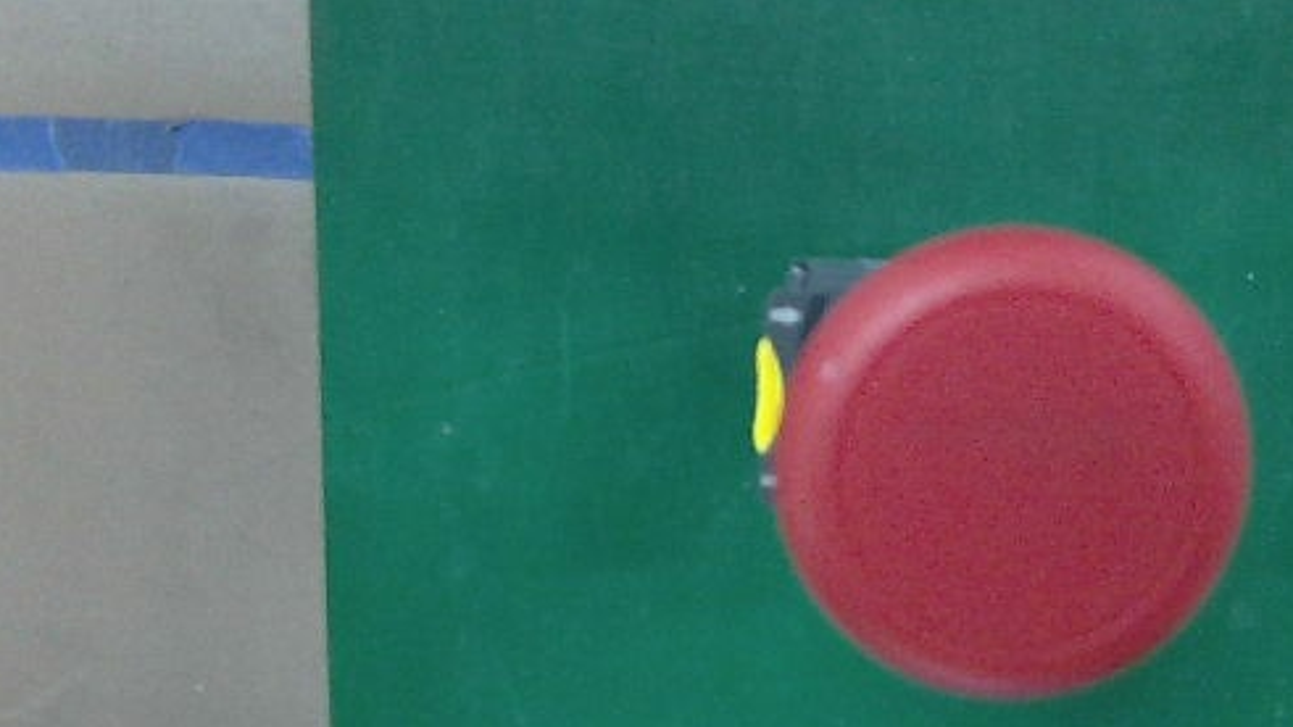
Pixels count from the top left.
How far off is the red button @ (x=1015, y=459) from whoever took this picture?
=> 5.4 inches
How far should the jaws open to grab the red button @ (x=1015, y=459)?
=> 2.2 inches
